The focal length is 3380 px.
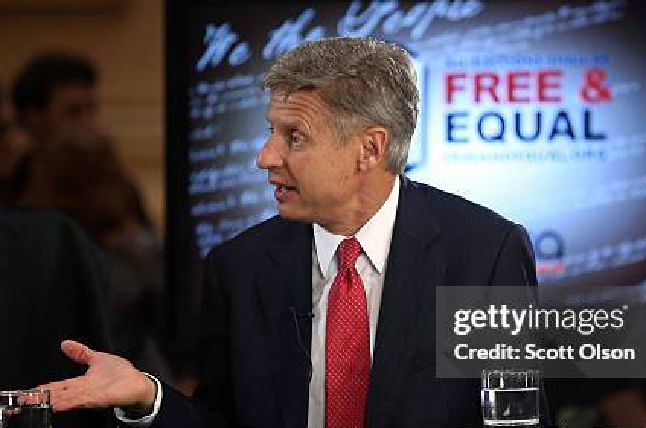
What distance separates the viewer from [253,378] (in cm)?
532

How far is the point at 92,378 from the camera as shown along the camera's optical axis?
4.69 metres

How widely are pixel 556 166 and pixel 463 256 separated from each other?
1781 mm

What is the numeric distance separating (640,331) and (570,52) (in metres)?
0.61

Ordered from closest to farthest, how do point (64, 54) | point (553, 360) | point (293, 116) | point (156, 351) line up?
point (293, 116) < point (553, 360) < point (156, 351) < point (64, 54)

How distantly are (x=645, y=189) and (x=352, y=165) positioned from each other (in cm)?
198

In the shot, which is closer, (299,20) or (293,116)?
(293,116)

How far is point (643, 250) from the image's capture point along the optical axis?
7.19 metres

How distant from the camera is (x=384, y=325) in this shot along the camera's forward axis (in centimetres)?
526

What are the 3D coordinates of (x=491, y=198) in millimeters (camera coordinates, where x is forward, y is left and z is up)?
(7138, -355, 32)

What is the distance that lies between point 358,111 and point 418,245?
26cm

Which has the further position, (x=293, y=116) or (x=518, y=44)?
(x=518, y=44)

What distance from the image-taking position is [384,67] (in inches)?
206

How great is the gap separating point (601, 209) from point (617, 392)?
0.43 meters

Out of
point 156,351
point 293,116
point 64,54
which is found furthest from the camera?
point 64,54

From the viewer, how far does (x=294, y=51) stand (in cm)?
528

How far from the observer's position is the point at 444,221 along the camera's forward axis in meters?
5.47

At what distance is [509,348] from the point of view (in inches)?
234

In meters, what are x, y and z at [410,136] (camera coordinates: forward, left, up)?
(5.41, -0.14, 0.12)

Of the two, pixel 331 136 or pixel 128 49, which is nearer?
pixel 331 136

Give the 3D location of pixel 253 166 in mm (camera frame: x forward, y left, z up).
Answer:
(7166, 147, 100)

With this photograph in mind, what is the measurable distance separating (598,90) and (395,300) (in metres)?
1.95

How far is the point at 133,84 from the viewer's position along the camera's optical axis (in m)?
12.0
